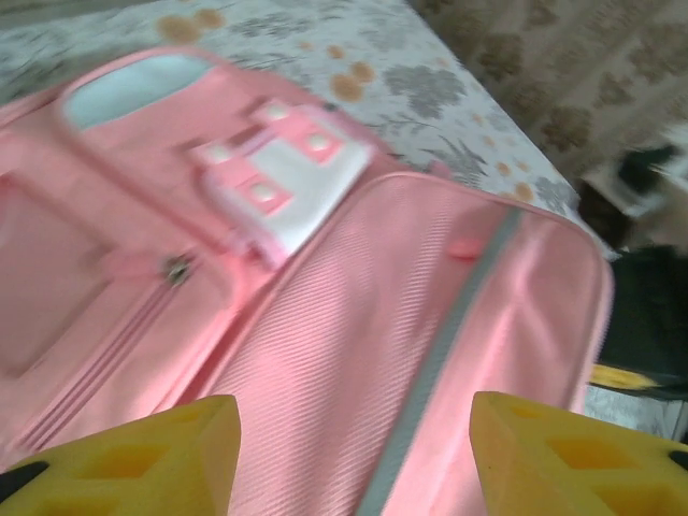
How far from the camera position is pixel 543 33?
1.789ft

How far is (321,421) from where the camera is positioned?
0.611 feet

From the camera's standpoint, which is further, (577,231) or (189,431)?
(577,231)

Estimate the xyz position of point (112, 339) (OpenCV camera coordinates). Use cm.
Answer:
(-10.1, 3.5, 17.8)

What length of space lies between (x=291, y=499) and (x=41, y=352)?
0.387 ft

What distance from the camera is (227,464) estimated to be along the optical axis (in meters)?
0.09

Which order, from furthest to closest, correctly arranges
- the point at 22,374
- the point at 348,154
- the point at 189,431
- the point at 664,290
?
the point at 348,154
the point at 664,290
the point at 22,374
the point at 189,431

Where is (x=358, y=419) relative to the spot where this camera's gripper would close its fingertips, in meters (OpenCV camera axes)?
(0.003, 0.035, 0.087)

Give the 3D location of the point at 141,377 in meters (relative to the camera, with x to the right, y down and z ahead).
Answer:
(-0.088, 0.051, 0.178)

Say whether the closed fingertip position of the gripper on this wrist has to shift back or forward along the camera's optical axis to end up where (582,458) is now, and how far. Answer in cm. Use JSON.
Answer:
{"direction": "back", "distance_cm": 2.2}

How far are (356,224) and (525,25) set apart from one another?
49.2 cm

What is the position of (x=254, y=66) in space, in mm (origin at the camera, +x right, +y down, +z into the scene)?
(-98, -201, 435)

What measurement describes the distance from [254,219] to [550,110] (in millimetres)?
534

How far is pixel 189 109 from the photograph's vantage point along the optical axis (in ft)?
0.83

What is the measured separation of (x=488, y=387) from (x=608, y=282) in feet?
0.25

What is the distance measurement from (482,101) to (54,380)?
0.57m

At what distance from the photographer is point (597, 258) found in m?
0.20

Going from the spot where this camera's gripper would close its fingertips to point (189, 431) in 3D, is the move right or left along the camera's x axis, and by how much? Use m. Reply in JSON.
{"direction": "left", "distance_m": 0.030}

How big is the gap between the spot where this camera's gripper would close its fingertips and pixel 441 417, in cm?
9.2

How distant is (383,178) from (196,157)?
10.9 centimetres

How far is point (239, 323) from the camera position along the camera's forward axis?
203mm

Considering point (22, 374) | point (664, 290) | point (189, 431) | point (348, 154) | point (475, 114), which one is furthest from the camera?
point (475, 114)

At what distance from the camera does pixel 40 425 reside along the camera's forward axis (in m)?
0.16

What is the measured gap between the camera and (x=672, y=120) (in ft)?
1.64

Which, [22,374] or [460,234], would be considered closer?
[22,374]

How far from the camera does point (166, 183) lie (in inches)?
8.57
